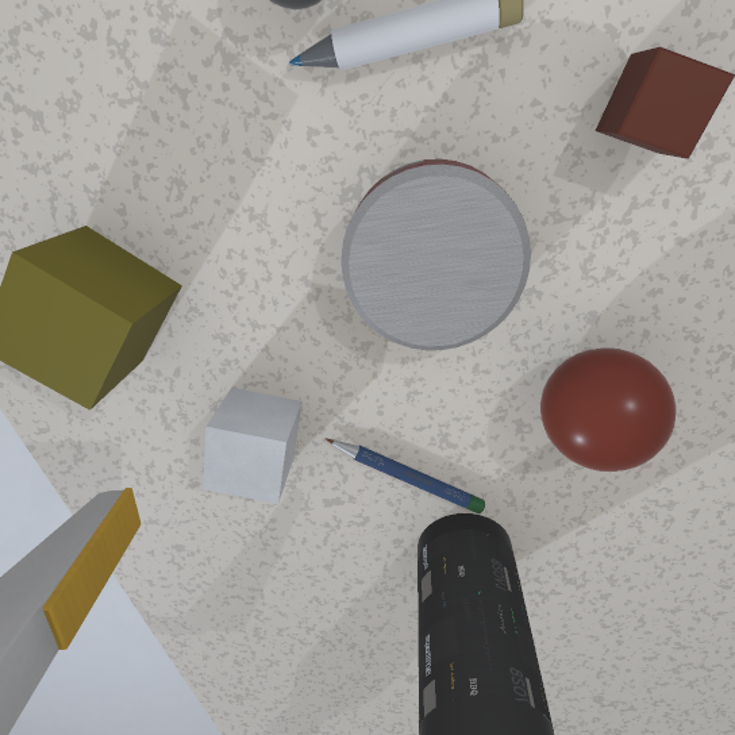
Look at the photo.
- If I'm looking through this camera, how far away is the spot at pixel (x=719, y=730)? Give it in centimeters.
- about 41.5 centimeters
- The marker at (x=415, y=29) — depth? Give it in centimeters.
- about 20.9 centimeters
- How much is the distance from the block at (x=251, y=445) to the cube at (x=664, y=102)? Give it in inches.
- about 9.4 inches
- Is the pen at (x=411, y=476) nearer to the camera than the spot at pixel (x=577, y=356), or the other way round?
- the spot at pixel (x=577, y=356)
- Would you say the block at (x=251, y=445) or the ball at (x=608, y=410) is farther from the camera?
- the block
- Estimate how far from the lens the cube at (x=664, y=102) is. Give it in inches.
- about 7.9 inches
